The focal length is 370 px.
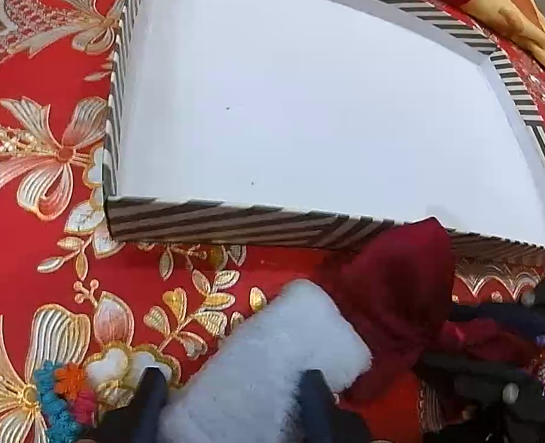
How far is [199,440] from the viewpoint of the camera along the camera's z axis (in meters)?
0.089

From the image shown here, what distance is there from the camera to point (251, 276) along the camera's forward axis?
15.2cm

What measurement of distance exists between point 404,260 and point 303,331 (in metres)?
0.049

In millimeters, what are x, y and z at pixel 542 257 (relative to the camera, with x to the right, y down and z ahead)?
(179, 13, 197)

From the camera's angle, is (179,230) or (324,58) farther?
(324,58)

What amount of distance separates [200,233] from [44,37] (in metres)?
0.166

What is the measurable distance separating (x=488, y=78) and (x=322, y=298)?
1.116ft

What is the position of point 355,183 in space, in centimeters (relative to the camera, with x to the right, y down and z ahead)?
(4.3, -2.1, 19.0)

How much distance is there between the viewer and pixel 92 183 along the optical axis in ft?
0.478

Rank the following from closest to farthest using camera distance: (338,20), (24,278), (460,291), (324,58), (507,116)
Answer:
(24,278) → (460,291) → (324,58) → (338,20) → (507,116)

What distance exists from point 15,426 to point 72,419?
3.0 centimetres

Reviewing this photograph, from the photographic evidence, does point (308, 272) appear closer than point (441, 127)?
Yes

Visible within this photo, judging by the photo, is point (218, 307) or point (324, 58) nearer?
point (218, 307)

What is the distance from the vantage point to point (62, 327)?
119mm

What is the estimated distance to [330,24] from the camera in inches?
9.93

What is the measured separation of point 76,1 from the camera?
19.3cm

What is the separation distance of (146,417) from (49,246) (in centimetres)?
8.4

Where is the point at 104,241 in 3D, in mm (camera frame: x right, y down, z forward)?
(-67, 6, 138)

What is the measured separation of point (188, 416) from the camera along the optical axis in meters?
0.092

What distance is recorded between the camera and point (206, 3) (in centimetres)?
21.9

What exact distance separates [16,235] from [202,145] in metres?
0.091

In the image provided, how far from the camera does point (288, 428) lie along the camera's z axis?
9.9 cm

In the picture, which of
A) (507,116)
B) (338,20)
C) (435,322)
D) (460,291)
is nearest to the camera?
(435,322)
